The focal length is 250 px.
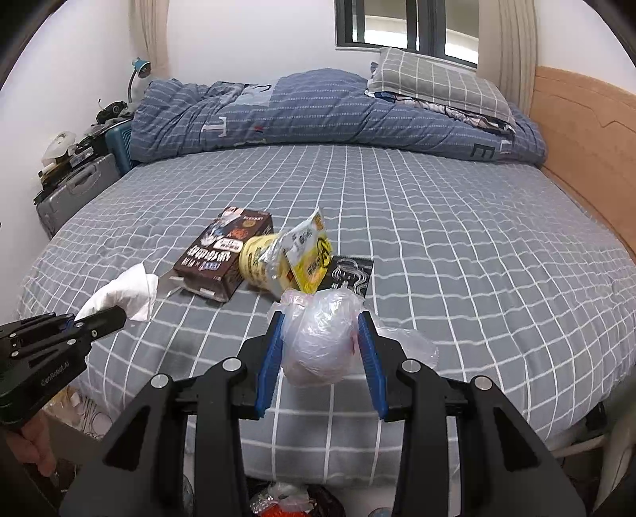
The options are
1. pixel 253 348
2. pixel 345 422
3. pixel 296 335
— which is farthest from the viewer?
pixel 345 422

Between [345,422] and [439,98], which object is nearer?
[345,422]

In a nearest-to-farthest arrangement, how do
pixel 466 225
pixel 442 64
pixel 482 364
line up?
pixel 482 364
pixel 466 225
pixel 442 64

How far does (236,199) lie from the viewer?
52.6 cm

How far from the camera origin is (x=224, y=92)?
0.87 metres

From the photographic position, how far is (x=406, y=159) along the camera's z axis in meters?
0.77

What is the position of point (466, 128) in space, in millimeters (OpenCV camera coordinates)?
(569, -519, 751)

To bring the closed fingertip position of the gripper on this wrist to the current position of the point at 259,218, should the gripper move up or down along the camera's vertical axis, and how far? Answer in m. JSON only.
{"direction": "up", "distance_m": 0.099}

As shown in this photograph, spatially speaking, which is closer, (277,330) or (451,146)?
(277,330)

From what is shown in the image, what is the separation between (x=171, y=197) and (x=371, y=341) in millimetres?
679

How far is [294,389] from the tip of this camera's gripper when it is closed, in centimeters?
12.1

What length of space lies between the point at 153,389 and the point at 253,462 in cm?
19.1

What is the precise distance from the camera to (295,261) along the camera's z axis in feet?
0.90

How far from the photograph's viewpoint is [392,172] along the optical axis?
66.1 cm

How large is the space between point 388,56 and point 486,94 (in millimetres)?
462

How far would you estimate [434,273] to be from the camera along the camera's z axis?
33.4cm

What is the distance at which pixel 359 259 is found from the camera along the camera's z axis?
1.154 feet

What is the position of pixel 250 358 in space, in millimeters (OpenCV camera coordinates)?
(-26, 35, 79)

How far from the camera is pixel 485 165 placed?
2.610 ft

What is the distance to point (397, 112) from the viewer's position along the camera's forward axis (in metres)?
0.76

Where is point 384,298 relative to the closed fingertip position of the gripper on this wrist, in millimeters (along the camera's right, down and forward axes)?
(77, 13, 173)

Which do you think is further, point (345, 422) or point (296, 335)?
point (345, 422)

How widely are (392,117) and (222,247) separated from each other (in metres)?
0.78

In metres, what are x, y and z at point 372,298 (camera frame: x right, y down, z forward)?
(0.061, 0.049, 0.303)

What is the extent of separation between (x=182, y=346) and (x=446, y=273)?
14.59 inches

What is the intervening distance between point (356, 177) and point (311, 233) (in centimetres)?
38.9

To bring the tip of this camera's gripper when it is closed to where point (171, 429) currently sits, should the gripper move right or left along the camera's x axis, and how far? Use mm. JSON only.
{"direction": "left", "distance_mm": 45}
